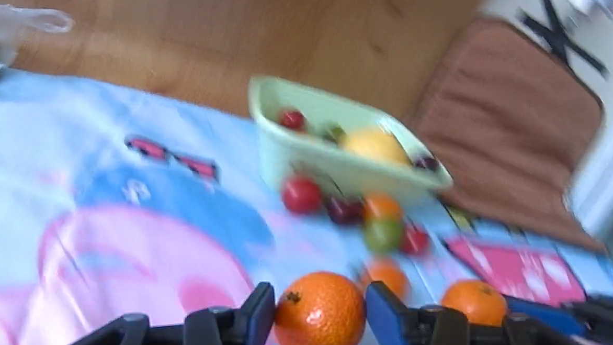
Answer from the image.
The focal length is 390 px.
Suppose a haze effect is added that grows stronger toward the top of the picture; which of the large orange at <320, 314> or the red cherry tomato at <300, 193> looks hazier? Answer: the red cherry tomato
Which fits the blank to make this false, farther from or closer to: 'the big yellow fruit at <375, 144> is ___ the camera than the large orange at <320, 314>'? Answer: closer to
